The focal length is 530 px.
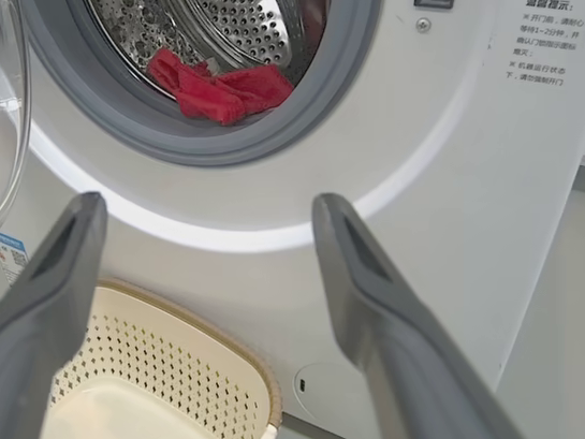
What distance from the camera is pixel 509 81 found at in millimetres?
299

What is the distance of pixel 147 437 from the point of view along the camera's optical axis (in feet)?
1.767

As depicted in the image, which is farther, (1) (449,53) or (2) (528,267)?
(2) (528,267)

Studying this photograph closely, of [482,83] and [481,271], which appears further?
[481,271]

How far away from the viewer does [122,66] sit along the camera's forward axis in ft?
1.570

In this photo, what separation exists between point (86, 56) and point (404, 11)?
0.284 m

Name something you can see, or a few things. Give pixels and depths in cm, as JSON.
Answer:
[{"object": "basket", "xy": [167, 355], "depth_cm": 53.3}]

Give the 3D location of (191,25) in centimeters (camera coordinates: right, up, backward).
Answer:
(-14.1, 27.7, -72.2)

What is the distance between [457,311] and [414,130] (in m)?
0.134

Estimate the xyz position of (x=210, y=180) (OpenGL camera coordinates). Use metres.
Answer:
(-0.067, 0.032, -0.437)

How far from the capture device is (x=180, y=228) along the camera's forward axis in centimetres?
47.2

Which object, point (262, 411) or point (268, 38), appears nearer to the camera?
point (262, 411)

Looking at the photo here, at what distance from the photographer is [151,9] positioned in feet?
2.183

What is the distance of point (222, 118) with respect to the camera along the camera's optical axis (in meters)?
0.444

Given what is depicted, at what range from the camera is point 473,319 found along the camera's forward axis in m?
0.399

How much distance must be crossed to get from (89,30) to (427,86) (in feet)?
1.018

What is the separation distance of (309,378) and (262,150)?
0.731 ft

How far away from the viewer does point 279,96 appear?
47.8 cm
